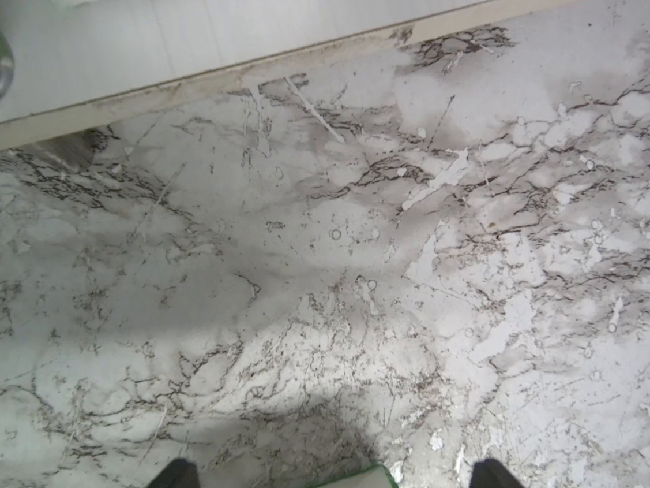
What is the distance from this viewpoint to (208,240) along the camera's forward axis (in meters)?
0.188

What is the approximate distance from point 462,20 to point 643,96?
0.150 meters

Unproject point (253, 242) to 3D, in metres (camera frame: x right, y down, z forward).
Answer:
(-0.035, 0.000, 0.191)

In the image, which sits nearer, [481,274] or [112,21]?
[112,21]

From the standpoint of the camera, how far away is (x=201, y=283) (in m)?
0.186

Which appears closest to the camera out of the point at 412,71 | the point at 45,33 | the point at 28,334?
the point at 45,33

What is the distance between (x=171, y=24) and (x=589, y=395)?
253 millimetres

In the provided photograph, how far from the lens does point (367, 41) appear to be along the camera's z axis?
0.145m

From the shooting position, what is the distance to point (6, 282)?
6.90 inches

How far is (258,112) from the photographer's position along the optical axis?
0.197 meters

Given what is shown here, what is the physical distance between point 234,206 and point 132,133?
5.8cm

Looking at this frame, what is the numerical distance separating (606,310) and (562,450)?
0.075 m

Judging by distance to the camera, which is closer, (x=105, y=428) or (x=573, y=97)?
(x=105, y=428)

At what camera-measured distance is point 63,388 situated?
0.174 metres

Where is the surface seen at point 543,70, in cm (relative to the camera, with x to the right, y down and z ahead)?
(12.2, -9.0, 22.0)

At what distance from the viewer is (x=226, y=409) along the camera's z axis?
18.2 centimetres

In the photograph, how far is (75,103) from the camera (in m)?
0.126

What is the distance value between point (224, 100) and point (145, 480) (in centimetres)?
17.2

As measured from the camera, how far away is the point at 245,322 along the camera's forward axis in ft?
0.613

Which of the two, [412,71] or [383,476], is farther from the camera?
[412,71]

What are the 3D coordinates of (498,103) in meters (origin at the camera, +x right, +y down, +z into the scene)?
(0.095, -0.071, 0.214)

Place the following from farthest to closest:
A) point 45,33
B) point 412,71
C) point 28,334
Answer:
point 412,71
point 28,334
point 45,33

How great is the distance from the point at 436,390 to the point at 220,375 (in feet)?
0.354
